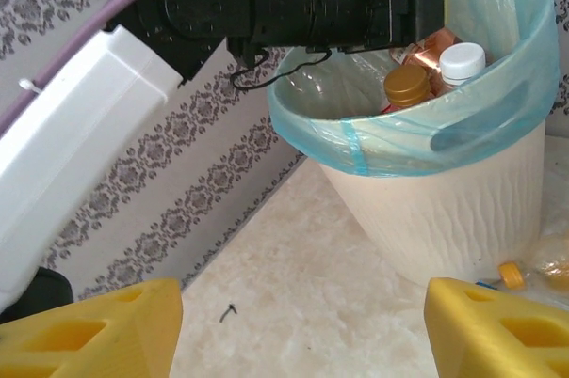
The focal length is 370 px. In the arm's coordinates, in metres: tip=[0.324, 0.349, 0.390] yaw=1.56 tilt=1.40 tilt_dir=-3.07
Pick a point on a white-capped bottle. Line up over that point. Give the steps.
White-capped bottle: at (462, 64)
Where the gripper would land: below the image
Gap right in the image ≈ 0.098 m
Gap up in the image ≈ 0.208 m
Image right, in the arm's axes = (cos(yaw), sin(yaw)) = (cos(1.56), sin(1.56)) = (0.011, 1.000)
Image up, in the arm's axes = (-sin(yaw), cos(yaw)) = (-1.000, 0.011)
Move = gap right * image right + gap up * image up = 0.098 * (0.011, 1.000) + 0.208 * (-1.000, 0.011) = (-0.207, 0.100) m
New position = tip + move = (0.324, 0.349) + (-0.207, 0.100) = (0.117, 0.449) m
Length of the move = sqrt((-0.207)^2 + 0.100^2) = 0.230 m
Lined up before the move (within 0.02 m)? 0.230 >= 0.02, so no
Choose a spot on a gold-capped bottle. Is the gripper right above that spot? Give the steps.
Gold-capped bottle: at (408, 86)
Where the gripper would land: below the image
Gap right in the image ≈ 0.059 m
Gap up in the image ≈ 0.253 m
Image right, in the arm's axes = (cos(yaw), sin(yaw)) = (cos(1.56), sin(1.56)) = (0.011, 1.000)
Image up, in the arm's axes = (-sin(yaw), cos(yaw)) = (-1.000, 0.011)
Move = gap right * image right + gap up * image up = 0.059 * (0.011, 1.000) + 0.253 * (-1.000, 0.011) = (-0.252, 0.062) m
New position = tip + move = (0.324, 0.349) + (-0.252, 0.062) = (0.072, 0.411) m
Length of the move = sqrt((-0.252)^2 + 0.062^2) = 0.260 m
Lined up (within 0.02 m)? 0.260 >= 0.02, so no
